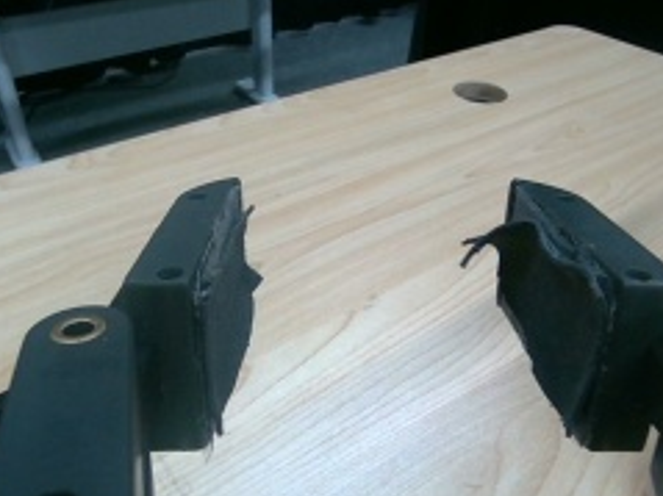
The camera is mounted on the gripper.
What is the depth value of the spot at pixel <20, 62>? Around 148.6 centimetres.
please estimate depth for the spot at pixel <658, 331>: Around 7.8 centimetres.
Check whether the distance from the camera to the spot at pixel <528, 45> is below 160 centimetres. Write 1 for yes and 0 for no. 1
